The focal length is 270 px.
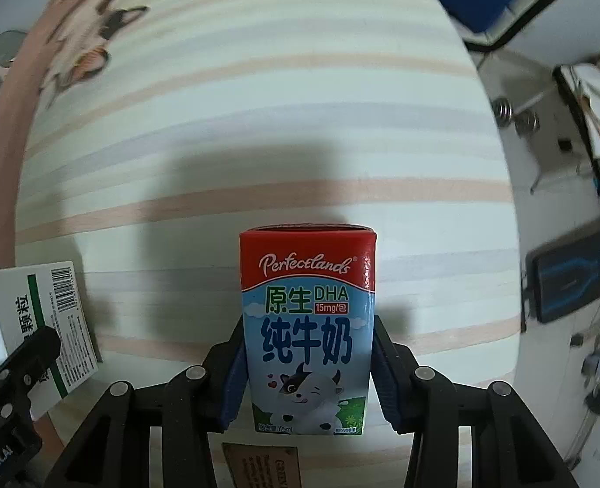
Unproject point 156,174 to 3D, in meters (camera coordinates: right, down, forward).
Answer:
(-0.084, -0.041, 0.139)

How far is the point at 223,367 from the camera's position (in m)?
0.082

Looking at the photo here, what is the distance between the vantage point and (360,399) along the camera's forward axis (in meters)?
0.090

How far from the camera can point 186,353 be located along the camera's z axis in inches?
5.37

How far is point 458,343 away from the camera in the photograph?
5.03 inches

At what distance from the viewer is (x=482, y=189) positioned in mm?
128

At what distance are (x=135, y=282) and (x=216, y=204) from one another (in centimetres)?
6.9

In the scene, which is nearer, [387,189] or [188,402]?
[188,402]

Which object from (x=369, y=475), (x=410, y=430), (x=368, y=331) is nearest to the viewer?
(x=410, y=430)

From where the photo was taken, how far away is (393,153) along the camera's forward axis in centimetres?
13.1

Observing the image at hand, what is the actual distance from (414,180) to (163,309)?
156 millimetres

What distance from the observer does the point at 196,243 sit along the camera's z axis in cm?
13.6

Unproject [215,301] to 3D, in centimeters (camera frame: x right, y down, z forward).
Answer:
(-4.5, 3.0, 13.6)

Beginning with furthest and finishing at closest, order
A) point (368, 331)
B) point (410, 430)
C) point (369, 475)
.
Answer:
point (369, 475)
point (368, 331)
point (410, 430)

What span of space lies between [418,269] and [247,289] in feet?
0.290

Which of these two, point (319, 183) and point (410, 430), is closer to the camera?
point (410, 430)

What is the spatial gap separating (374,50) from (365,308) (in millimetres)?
149

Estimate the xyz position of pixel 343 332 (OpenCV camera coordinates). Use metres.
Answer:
(0.015, 0.031, 0.091)

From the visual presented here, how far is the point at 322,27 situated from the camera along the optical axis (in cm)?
13.1

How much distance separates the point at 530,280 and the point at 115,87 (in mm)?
1295

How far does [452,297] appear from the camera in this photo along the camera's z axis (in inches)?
5.07

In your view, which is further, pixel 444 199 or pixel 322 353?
pixel 444 199

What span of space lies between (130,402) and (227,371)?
0.035m
